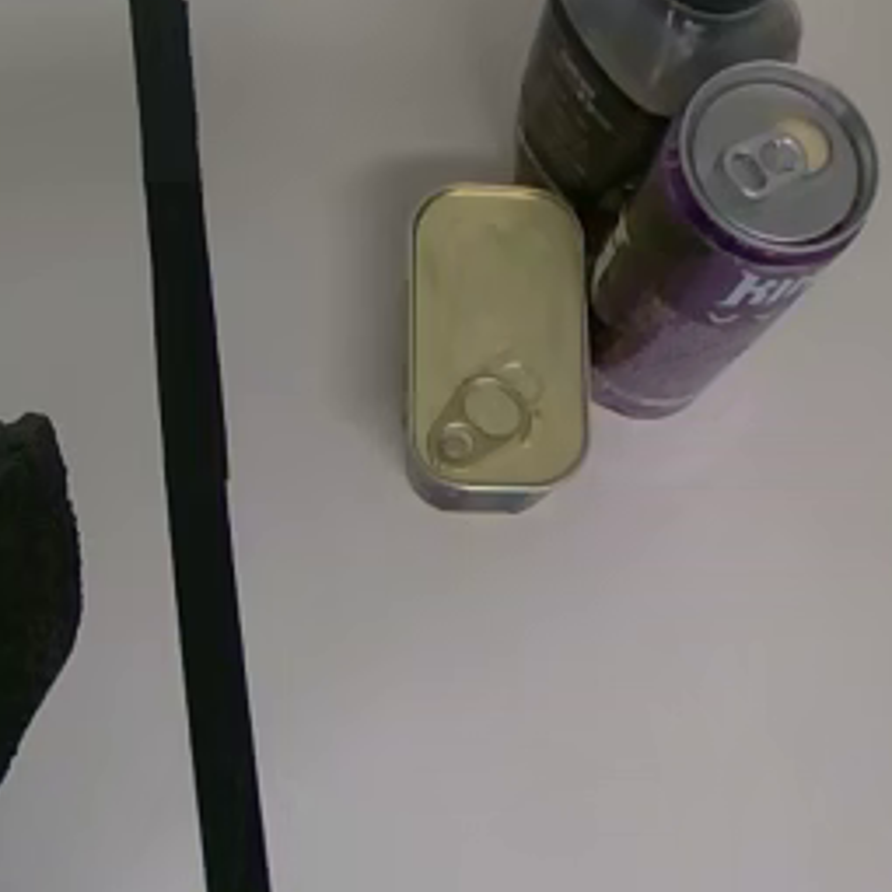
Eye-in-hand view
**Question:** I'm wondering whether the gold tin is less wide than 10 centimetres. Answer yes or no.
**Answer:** yes

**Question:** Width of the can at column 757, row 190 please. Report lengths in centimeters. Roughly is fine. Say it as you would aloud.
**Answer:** five centimetres

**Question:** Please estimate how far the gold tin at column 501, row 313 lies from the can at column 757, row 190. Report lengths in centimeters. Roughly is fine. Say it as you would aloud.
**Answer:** eleven centimetres

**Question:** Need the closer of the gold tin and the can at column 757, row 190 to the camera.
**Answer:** the can

